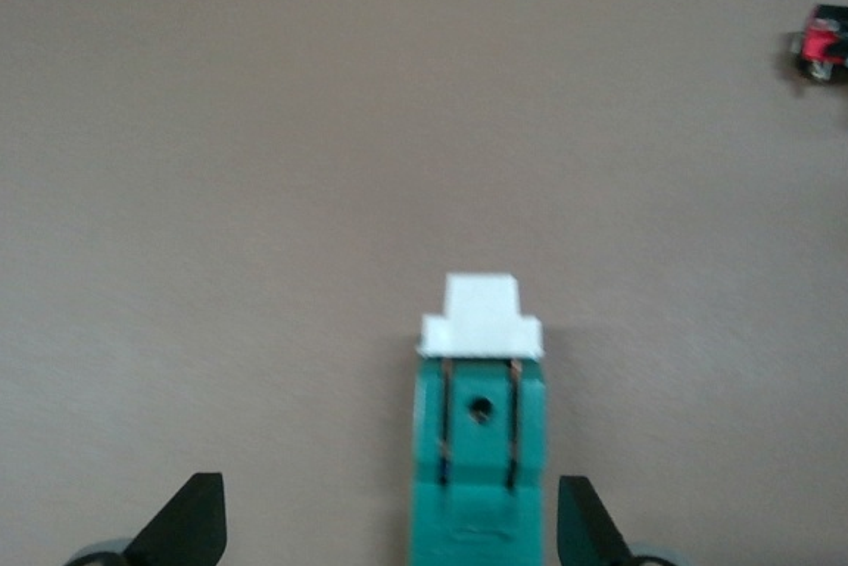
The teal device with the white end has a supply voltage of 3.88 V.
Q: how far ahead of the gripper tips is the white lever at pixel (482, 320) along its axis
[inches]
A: 1.1 inches
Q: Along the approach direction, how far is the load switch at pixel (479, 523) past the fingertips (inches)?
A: 0.7 inches
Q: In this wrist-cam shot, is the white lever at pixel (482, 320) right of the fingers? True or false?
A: True
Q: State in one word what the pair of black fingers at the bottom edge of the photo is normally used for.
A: Gripping
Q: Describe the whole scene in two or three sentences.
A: A teal device with two narrow slots, a round dark hole and a white stepped piece at its top end lies on a plain greyish-beige surface. Two black gripper fingers show at the bottom edge, one on each side of it. A small red and black object is partly visible in the top right corner.
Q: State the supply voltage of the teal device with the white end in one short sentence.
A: Its supply voltage is 3.88 V.
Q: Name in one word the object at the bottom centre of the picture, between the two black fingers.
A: Switch
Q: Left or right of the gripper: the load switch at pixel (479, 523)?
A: Right
